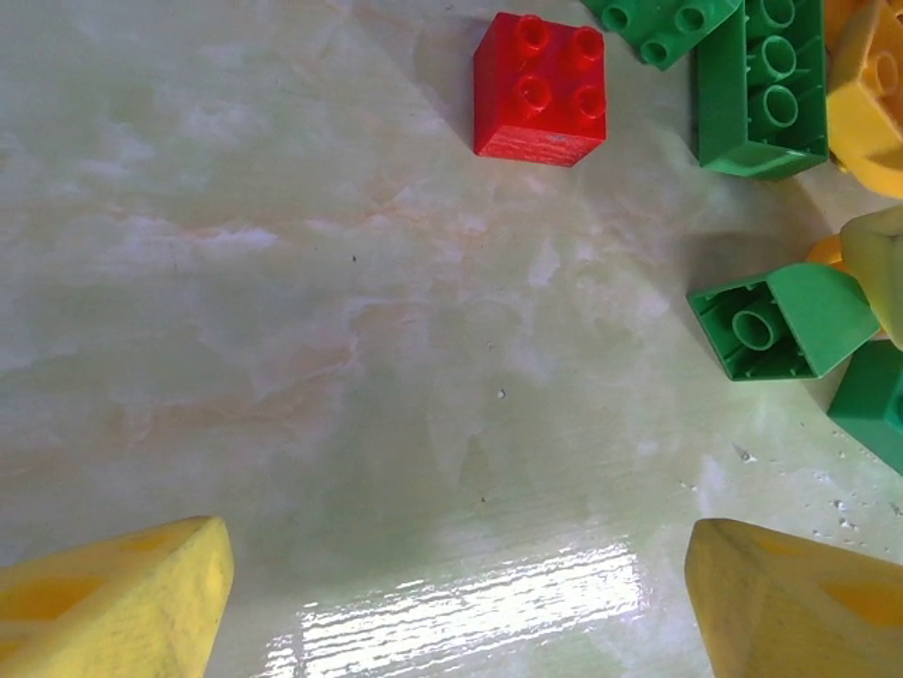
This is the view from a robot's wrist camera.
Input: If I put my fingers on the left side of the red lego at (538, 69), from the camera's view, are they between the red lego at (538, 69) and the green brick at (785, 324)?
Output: no
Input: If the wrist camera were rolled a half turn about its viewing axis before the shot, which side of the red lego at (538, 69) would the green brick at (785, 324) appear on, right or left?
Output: left
